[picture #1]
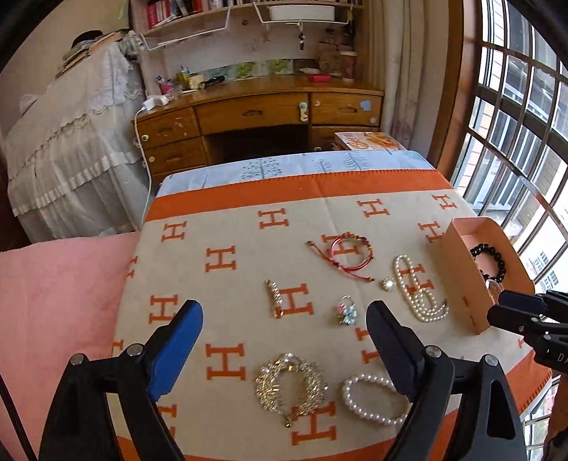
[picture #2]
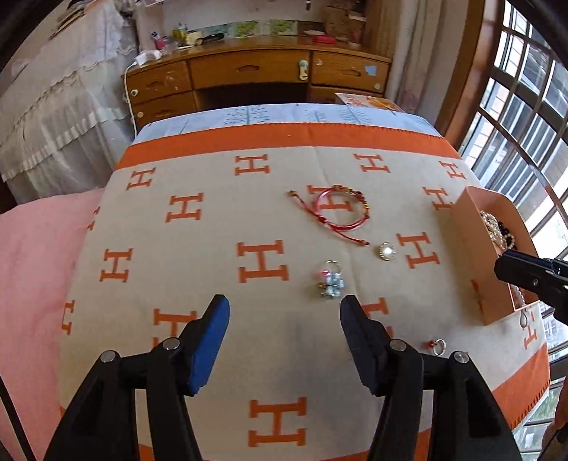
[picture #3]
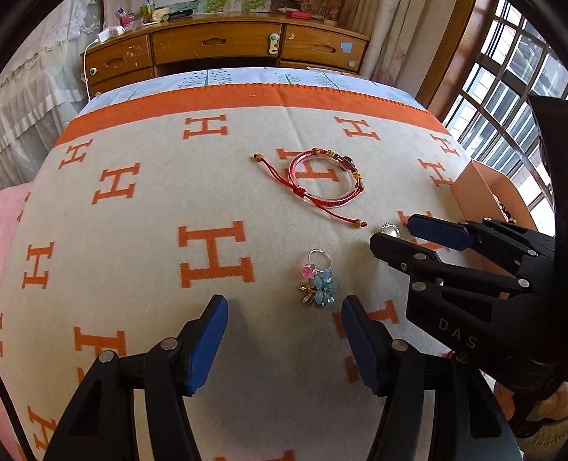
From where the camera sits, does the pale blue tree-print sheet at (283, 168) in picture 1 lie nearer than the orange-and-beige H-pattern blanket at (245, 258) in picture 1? No.
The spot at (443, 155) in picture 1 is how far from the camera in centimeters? 74.4 cm.
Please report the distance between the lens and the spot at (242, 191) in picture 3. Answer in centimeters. 17.0 cm.
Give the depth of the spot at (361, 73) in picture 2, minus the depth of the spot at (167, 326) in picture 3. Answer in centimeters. 64.4 cm.
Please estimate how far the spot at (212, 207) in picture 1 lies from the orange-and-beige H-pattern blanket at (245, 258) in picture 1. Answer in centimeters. 14.0 cm.
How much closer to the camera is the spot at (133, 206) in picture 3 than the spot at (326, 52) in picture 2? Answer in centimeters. 54.0 cm.
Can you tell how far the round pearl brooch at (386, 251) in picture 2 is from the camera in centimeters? 22.1 cm.
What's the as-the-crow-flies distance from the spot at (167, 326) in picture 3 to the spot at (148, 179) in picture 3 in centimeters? 12.3 cm.
